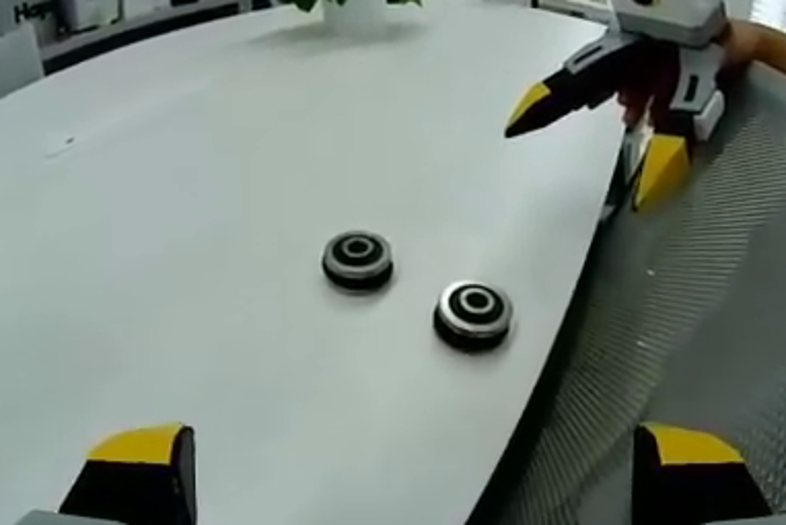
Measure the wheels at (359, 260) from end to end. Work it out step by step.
Physical size ≈ 4.3 cm
Edges: (322, 260), (391, 260)
Size in the image = 391 - 322 = 69 px
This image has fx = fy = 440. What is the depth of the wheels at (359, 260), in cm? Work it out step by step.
Distance from the camera = focal length * physical size / size in the image = 440 * 4.3 / 69 = 27.4 cm
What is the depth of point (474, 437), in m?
0.193
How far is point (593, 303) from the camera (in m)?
0.288
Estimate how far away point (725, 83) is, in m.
0.259
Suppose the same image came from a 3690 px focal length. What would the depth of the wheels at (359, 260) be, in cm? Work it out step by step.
Distance from the camera = focal length * physical size / size in the image = 3690 * 4.3 / 69 = 230.0 cm
